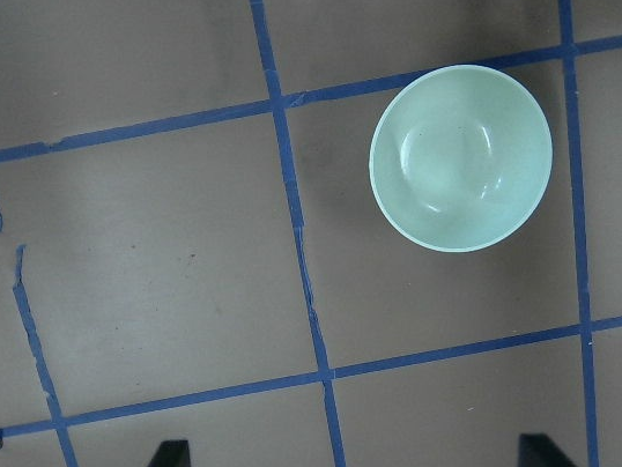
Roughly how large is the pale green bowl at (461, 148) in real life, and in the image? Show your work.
True size ~ 13.6 cm
Opposite edges: (461, 65), (461, 251)
Size in the image = 251 - 65 = 186 px
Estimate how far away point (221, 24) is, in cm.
42.0
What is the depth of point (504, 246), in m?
0.47
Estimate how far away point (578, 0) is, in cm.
42.4
